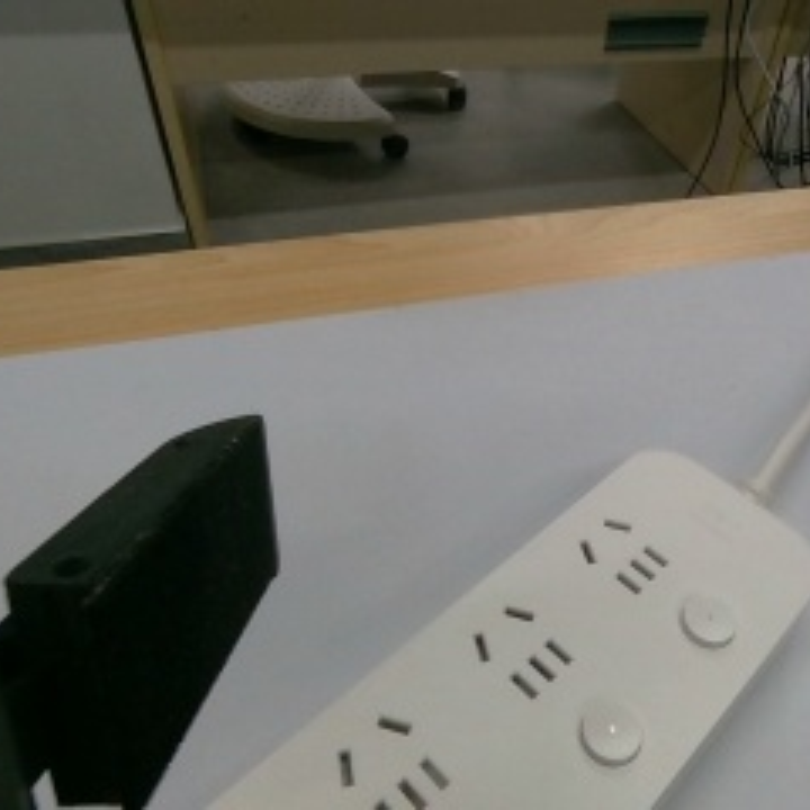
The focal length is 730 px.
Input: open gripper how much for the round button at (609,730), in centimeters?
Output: 1.4 cm
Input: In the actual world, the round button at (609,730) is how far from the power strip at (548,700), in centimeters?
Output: 1.6 cm
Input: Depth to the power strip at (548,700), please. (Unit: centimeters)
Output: 17.6 cm
